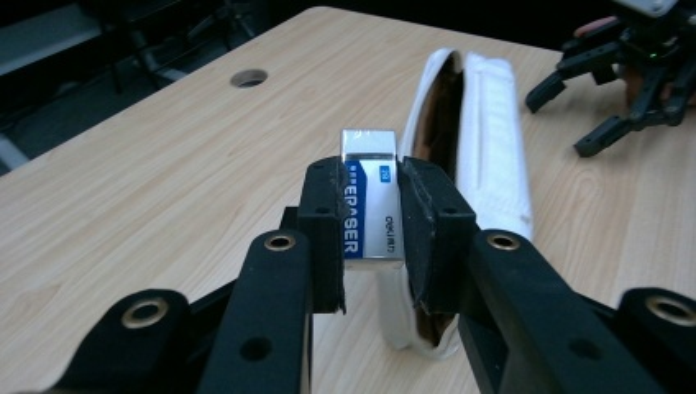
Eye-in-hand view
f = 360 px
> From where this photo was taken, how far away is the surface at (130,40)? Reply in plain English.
The z-distance from the camera to the surface at (130,40) is 166.1 centimeters.
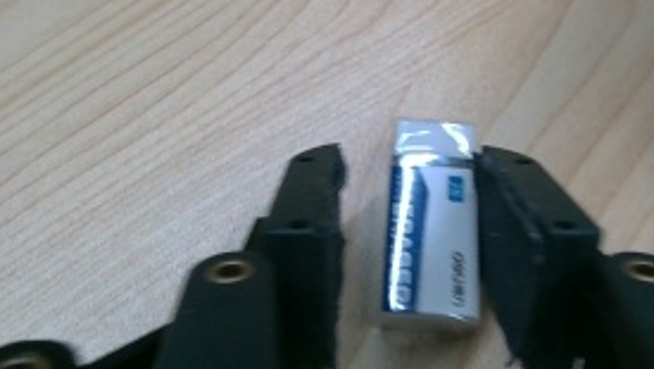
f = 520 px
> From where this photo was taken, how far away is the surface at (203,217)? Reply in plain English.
The z-distance from the camera to the surface at (203,217) is 11.3 centimeters.
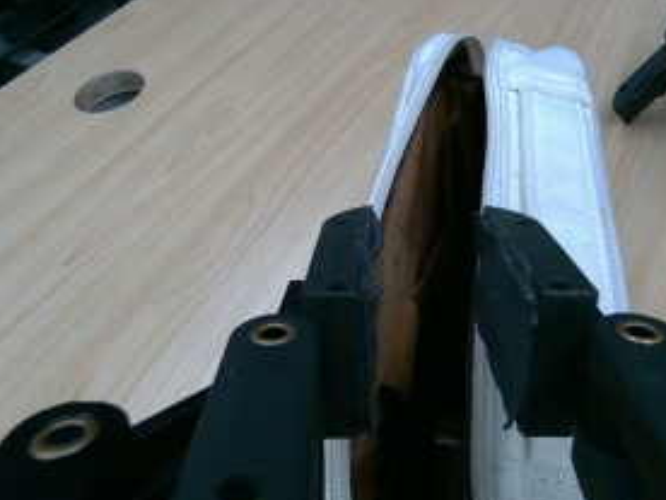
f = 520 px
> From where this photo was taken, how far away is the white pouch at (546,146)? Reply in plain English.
The z-distance from the camera to the white pouch at (546,146) is 13.9 centimeters.
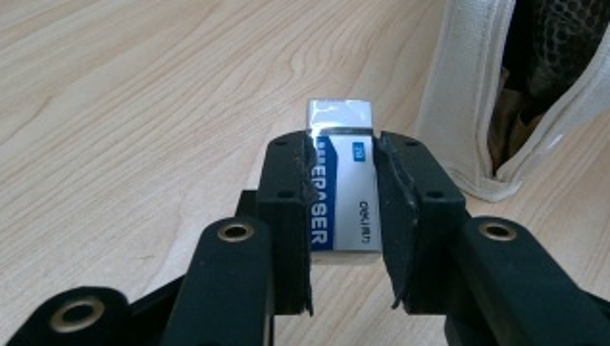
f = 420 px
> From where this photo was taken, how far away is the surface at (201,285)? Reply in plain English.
The z-distance from the camera to the surface at (201,285) is 6.3 centimeters.
